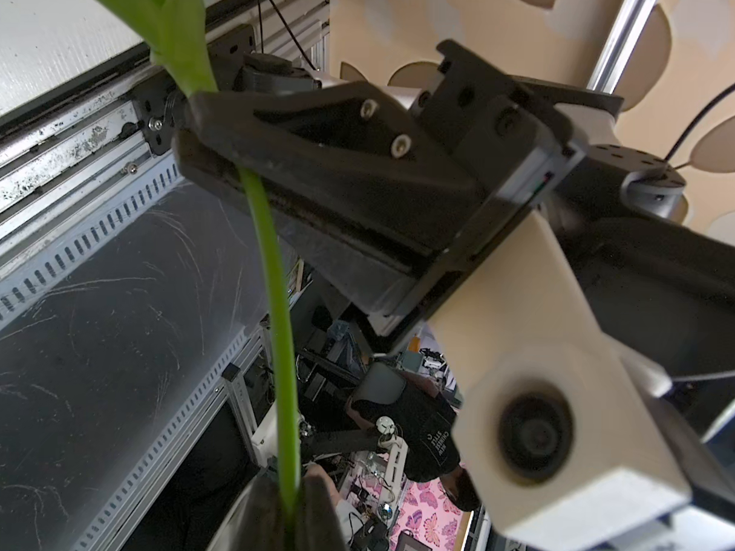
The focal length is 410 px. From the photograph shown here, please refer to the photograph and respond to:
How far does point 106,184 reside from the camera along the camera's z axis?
1.185 feet

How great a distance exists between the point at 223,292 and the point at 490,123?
0.570m

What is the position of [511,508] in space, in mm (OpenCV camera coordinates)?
(28, 44, 90)

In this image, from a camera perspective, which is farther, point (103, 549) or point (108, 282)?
point (103, 549)

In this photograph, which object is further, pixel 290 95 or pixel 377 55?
pixel 377 55

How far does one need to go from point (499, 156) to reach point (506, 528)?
3.26 inches

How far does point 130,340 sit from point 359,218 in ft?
1.496

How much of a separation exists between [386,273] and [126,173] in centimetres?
36.7

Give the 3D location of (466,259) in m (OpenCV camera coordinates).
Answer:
(0.028, -0.005, 0.131)

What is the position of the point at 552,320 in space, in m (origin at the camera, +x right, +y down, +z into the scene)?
(0.043, 0.010, 0.108)

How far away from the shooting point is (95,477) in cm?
47.4

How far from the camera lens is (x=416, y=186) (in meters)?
0.114

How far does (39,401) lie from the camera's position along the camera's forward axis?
36.2 cm

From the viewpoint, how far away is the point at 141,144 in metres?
0.384

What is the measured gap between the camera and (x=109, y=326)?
0.418 metres

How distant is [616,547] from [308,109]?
125 mm

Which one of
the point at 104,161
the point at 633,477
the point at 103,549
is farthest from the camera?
the point at 103,549

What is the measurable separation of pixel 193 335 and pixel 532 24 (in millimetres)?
624

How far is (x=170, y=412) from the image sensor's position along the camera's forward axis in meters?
0.590

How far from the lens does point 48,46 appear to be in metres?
0.275

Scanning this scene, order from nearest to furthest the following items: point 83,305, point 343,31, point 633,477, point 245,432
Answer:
1. point 633,477
2. point 83,305
3. point 343,31
4. point 245,432

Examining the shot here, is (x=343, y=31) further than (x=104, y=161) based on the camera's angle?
Yes

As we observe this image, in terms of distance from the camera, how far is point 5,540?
373 mm
